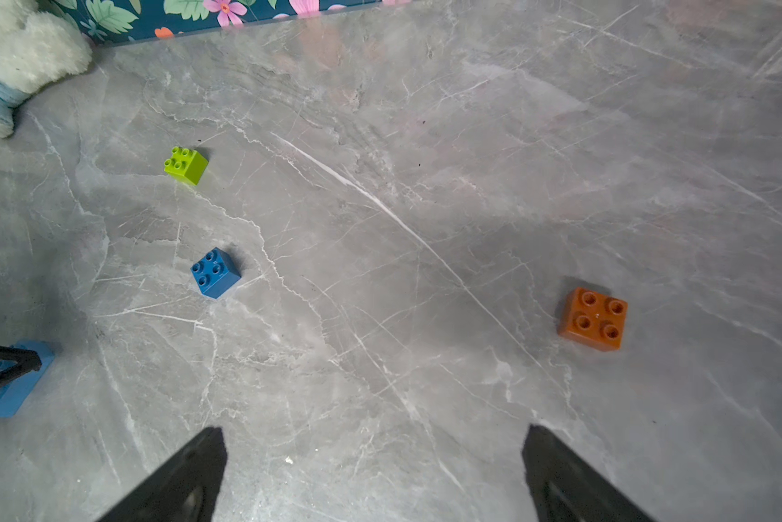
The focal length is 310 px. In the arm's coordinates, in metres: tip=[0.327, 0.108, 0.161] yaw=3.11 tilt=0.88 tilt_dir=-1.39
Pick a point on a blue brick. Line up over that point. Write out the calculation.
Blue brick: pixel (214, 270)
Spot straight below the gripper: (414, 421)
Error right in the picture ≈ -0.178 m
Error up in the picture ≈ 0.115 m
Picture right, in the arm's axes = (cos(yaw), sin(yaw)) = (cos(3.11), sin(3.11)) = (-1.000, 0.032)
Picture up, in the arm's axes = (-sin(yaw), cos(yaw)) = (-0.032, -1.000)
Move = error right × picture right + error up × picture up = -0.178 × (-1.000, 0.032) + 0.115 × (-0.032, -1.000) = (0.174, -0.121) m
Target = tip + move = (0.327, 0.108) + (0.174, -0.121) = (0.501, -0.013) m
Distance to move = √(0.174² + (-0.121)²) = 0.212 m
Already lined up (within 0.02 m)? 0.212 ≥ 0.02, so no
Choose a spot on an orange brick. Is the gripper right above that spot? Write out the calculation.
Orange brick: pixel (594, 318)
Spot straight below the gripper: (414, 421)
Error right in the picture ≈ 0.125 m
Error up in the picture ≈ 0.062 m
Picture right, in the arm's axes = (cos(yaw), sin(yaw)) = (cos(3.11), sin(3.11)) = (-1.000, 0.032)
Picture up, in the arm's axes = (-sin(yaw), cos(yaw)) = (-0.032, -1.000)
Move = error right × picture right + error up × picture up = 0.125 × (-1.000, 0.032) + 0.062 × (-0.032, -1.000) = (-0.127, -0.058) m
Target = tip + move = (0.327, 0.108) + (-0.127, -0.058) = (0.200, 0.050) m
Distance to move = √((-0.127)² + (-0.058)²) = 0.140 m
Lined up (within 0.02 m)? 0.140 ≥ 0.02, so no
